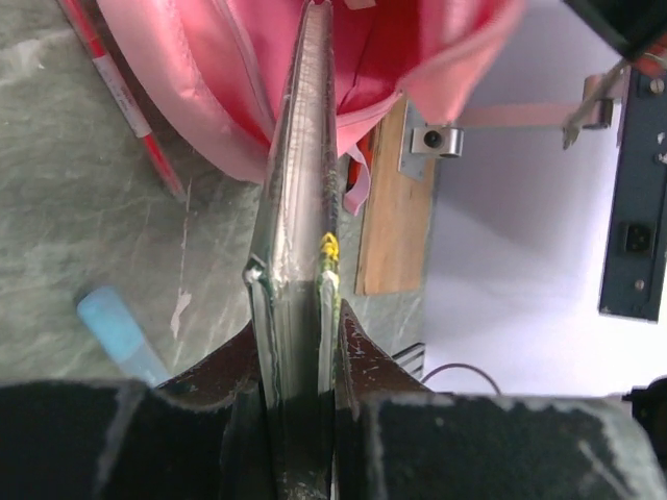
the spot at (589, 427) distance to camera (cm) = 3.2
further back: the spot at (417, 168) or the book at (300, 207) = spot at (417, 168)
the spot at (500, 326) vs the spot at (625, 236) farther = spot at (500, 326)
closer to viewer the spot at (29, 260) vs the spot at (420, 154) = spot at (29, 260)
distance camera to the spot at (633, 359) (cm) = 70.8
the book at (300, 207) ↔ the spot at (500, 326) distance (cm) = 79.9
